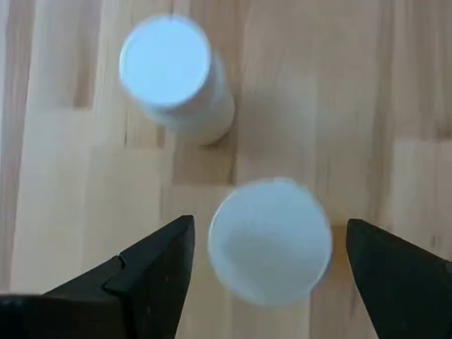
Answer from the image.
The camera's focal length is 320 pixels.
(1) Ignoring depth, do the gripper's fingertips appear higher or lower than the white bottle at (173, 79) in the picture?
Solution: Lower.
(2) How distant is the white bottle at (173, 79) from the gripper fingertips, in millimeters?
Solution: Around 68 millimeters.
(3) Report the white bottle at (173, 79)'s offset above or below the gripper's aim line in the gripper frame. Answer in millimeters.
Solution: 50 millimeters up.
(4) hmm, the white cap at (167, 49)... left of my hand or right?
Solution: Left.
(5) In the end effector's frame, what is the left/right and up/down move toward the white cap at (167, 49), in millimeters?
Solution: 40 millimeters left, 61 millimeters up.
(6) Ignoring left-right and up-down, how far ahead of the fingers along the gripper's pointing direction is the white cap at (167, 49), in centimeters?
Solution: Around 3.1 centimeters.
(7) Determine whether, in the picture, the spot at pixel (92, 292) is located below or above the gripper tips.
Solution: Below.
